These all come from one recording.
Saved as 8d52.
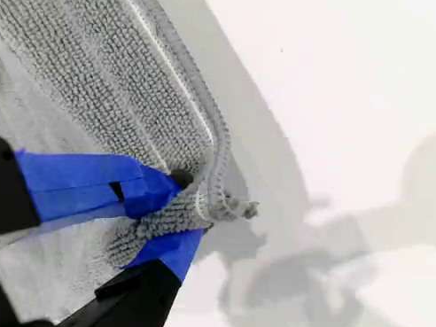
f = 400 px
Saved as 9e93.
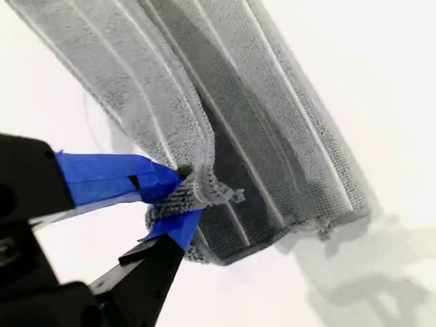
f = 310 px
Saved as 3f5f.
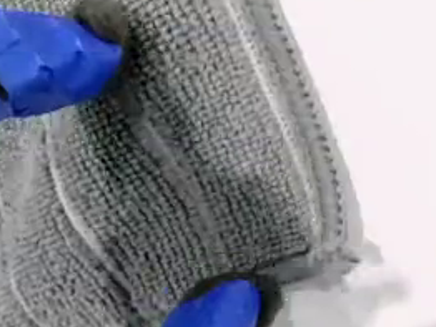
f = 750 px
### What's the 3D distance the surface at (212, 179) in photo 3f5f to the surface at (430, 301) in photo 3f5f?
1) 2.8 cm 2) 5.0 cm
2

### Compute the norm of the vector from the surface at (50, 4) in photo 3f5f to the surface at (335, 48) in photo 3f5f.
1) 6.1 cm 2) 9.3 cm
1

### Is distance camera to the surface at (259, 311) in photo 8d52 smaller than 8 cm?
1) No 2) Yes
1

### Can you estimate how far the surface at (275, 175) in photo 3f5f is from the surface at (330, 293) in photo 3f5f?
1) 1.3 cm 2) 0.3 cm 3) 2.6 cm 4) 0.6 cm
3

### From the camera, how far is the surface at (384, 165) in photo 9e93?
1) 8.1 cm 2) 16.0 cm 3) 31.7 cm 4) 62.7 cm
2

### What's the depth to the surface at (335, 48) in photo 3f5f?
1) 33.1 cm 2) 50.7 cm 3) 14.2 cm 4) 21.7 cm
3

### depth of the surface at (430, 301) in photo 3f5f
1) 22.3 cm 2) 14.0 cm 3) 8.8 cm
2

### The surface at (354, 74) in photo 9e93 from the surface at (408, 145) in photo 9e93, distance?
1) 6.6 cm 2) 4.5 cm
2

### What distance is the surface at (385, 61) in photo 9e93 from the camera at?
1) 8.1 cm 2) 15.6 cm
2

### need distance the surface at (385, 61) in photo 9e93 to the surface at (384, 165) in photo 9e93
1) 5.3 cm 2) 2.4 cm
1

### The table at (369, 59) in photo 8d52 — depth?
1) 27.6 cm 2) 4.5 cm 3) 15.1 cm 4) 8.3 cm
3

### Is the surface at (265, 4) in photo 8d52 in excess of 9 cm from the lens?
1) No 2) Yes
2

